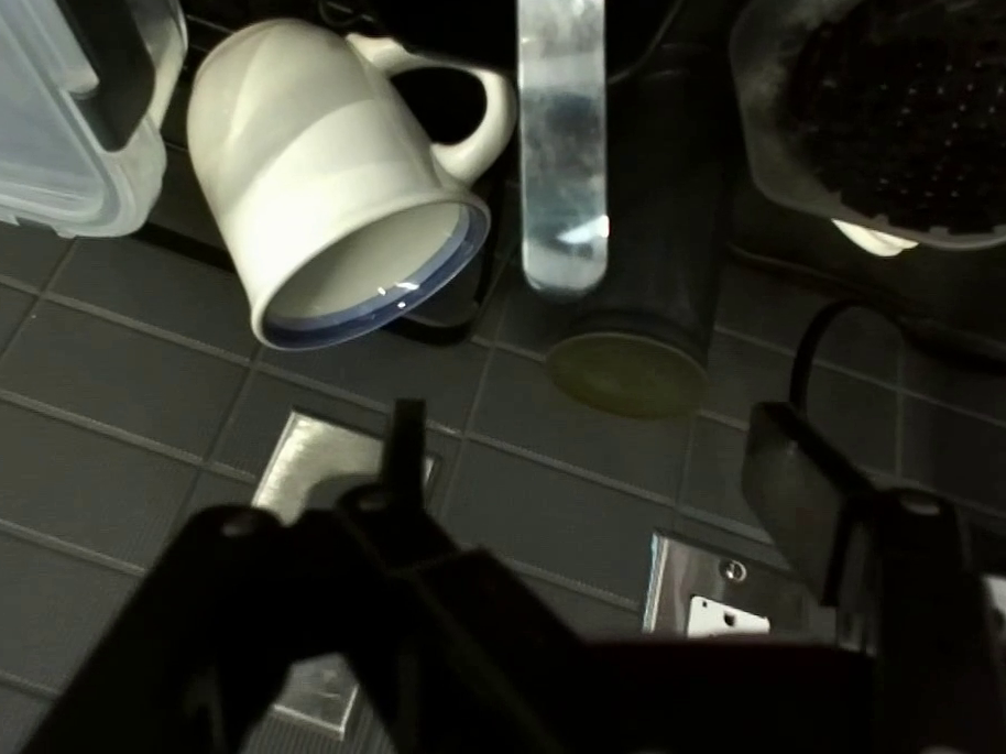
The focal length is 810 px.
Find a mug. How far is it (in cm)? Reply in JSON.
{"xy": [324, 149], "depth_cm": 25.3}
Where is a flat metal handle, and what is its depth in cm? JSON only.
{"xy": [566, 128], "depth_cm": 15.6}
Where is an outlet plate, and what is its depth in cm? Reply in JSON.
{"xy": [680, 574], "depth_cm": 34.2}
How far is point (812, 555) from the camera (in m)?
0.14
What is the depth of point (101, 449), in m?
0.33
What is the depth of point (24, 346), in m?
0.34
